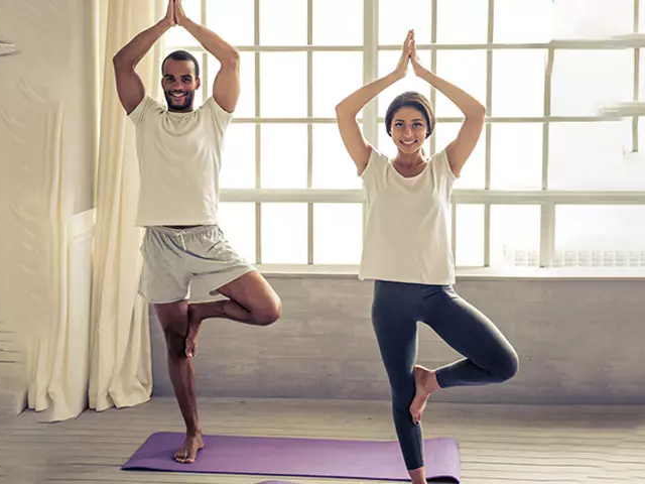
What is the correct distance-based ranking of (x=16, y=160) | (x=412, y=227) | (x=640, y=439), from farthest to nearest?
(x=640, y=439)
(x=412, y=227)
(x=16, y=160)

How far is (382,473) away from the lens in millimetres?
4002

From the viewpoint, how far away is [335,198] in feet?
16.4

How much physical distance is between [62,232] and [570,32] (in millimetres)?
2535

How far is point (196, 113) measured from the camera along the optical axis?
13.2ft

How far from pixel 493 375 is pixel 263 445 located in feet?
4.10

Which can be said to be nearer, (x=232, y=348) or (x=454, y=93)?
(x=454, y=93)

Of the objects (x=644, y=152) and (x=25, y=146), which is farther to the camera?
(x=644, y=152)

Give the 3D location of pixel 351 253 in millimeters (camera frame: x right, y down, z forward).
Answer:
(149, 60, 5229)

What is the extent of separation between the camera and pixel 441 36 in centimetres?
498

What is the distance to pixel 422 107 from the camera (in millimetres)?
3643

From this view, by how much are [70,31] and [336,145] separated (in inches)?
62.9

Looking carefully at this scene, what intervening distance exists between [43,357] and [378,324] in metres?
1.37

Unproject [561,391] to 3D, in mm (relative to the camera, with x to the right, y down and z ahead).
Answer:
(1151, 720, 4849)

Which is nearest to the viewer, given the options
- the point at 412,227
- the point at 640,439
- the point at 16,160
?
the point at 16,160

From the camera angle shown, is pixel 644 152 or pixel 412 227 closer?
pixel 412 227

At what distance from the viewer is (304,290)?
4927 mm

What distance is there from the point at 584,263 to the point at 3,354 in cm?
298

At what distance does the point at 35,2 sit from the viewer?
2.97m

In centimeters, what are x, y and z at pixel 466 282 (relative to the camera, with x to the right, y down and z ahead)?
(69, 20, 483)

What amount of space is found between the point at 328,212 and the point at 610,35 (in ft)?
5.33

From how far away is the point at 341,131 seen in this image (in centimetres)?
377

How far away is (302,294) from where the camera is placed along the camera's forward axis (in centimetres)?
493
